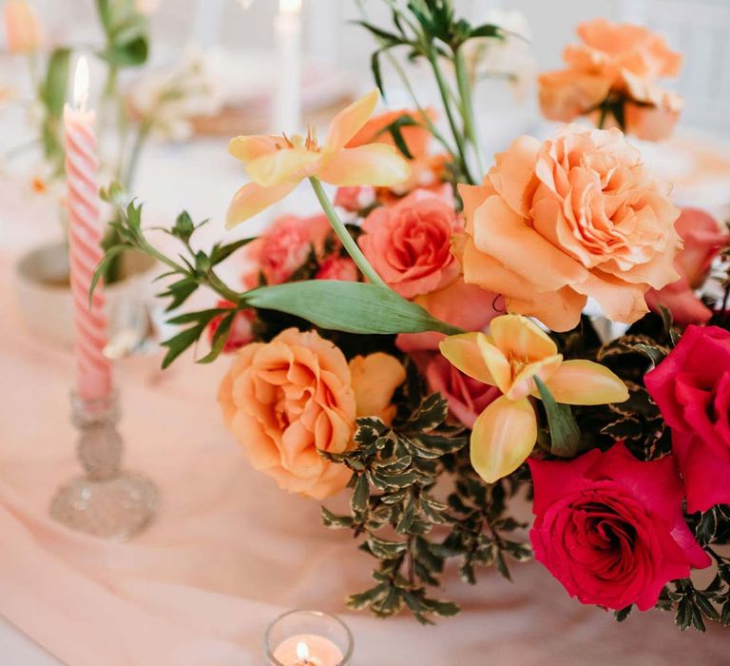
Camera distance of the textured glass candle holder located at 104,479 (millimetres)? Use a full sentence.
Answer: The z-distance from the camera to the textured glass candle holder located at 104,479 is 850 millimetres.
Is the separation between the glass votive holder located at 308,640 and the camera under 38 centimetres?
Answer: No.
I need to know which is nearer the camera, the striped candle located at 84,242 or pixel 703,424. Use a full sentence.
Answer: Weighing the striped candle located at 84,242 against pixel 703,424 for camera distance, the nearer is pixel 703,424.
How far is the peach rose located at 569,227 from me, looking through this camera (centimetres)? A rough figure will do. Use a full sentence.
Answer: In this image, the depth of the peach rose located at 569,227 is roughly 63 centimetres.
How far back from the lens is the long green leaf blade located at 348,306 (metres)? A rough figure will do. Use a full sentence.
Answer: The range from the camera to the long green leaf blade located at 348,306 is 0.64 metres.
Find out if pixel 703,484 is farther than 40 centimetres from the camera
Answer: Yes.
